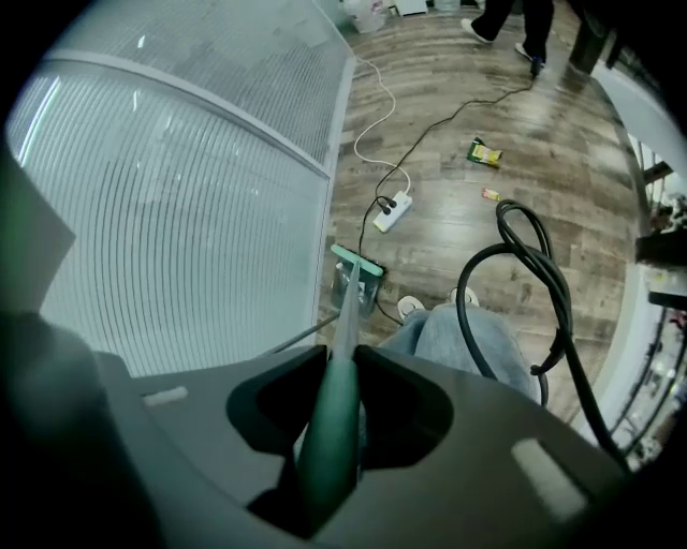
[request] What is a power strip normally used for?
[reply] It is used to supply electricity to several plugged-in devices from one outlet.
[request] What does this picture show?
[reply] A wide-angle view looks past a gripper down to a wood-look floor with cables, small wrappers and a dustpan beside a ribbed translucent panel, with people's legs in view.
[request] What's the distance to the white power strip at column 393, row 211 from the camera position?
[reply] 689 mm
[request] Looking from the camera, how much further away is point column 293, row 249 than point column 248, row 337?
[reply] 162 mm
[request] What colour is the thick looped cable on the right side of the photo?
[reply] Black
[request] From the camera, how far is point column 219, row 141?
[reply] 370 mm
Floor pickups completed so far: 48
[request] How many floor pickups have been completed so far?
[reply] So far, 48 floor pickups have been completed.
